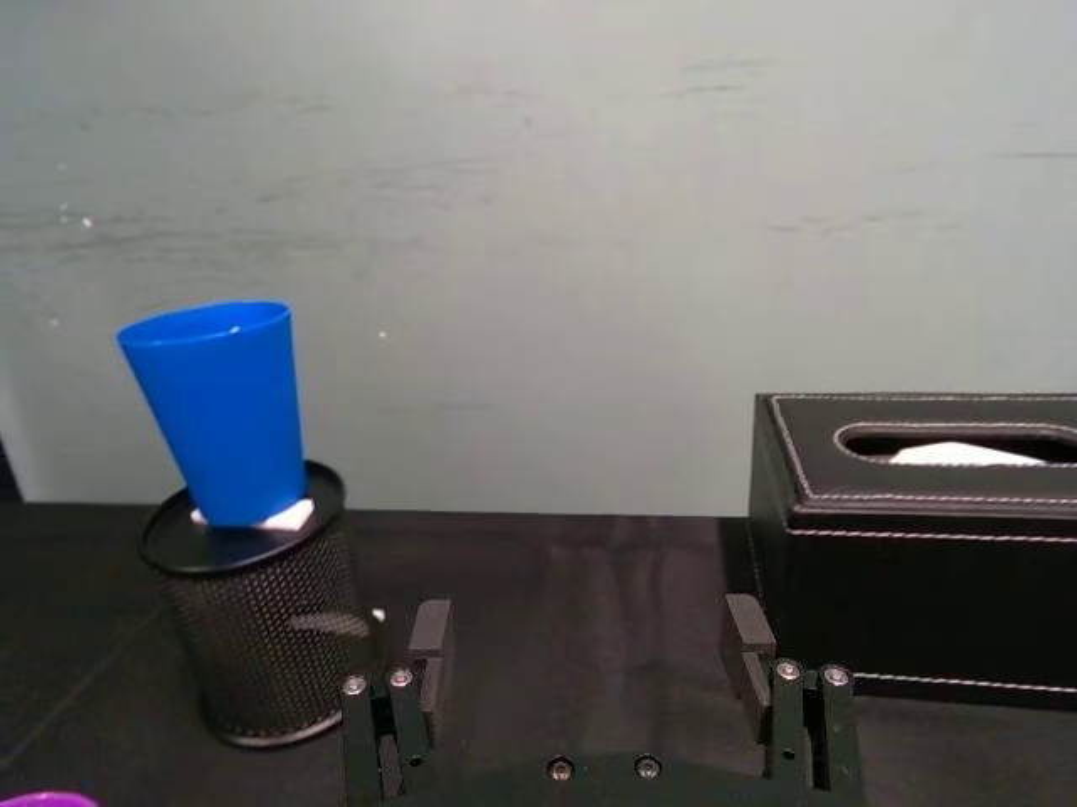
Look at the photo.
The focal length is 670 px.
Input: How long is it, the blue cup (centimetres)? Leave out the unit.
Output: 9.3
Input: How far is the blue cup near <211, 365> away from the tissue box near <917, 575> (centimetres)? Leave out the unit.
Output: 28.4
